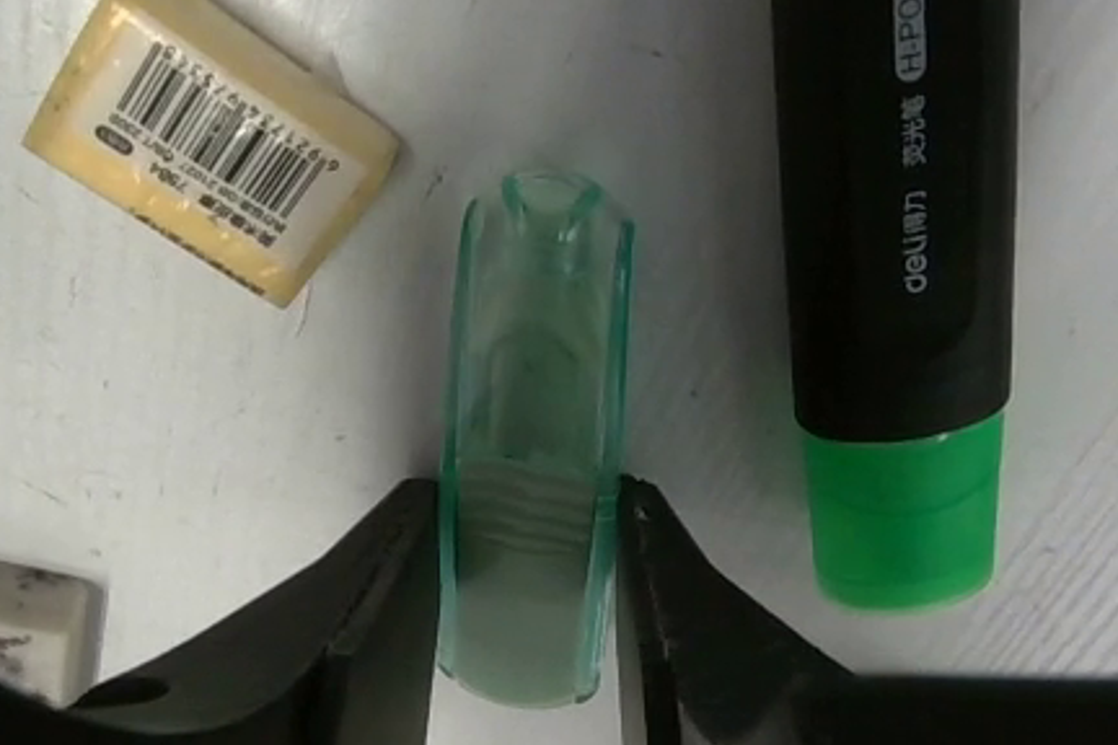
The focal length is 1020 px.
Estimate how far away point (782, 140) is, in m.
0.11
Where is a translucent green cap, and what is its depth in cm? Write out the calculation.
Position in the image: (534, 332)
Opposite edges: (445, 434), (621, 444)
Apparent size = sqrt((621 - 445)**2 + (444 - 434)**2) = 176 px
True size ~ 2.3 cm
Depth = focal length * true size / apparent size = 1020 * 2.3 / 176 = 13.3 cm
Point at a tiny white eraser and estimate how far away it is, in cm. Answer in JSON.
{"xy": [11, 619], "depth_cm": 14.6}
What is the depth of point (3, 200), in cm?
12.1
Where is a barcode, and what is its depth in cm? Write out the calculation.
Position in the image: (208, 130)
Opposite edges: (135, 76), (307, 190)
Apparent size = sqrt((307 - 135)**2 + (190 - 76)**2) = 206 px
True size ~ 2.0 cm
Depth = focal length * true size / apparent size = 1020 * 2.0 / 206 = 9.9 cm
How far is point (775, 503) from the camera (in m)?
0.15
